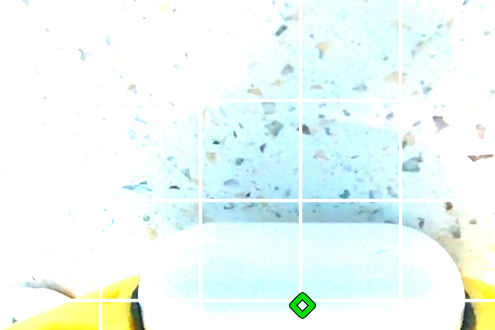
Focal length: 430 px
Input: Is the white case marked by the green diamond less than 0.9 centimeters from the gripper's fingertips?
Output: No.
